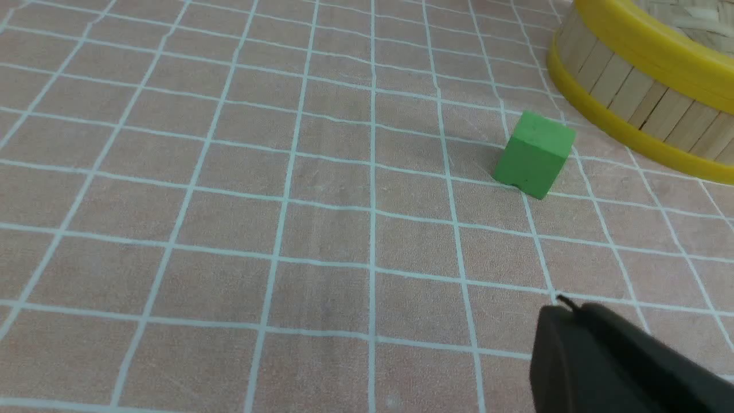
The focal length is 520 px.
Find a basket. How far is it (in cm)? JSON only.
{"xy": [642, 97], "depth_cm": 36.5}
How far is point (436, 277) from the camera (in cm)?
26.3
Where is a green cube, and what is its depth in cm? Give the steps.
Position in the image: (534, 154)
Edges: (518, 188), (552, 120)
Span in the image = sqrt((552 - 518)**2 + (188 - 120)**2) = 76 px
True span ~ 4.6 cm
Distance = focal length * true span / span in the image = 520 * 4.6 / 76 = 31.5 cm
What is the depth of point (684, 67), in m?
0.34
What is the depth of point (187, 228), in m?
0.25
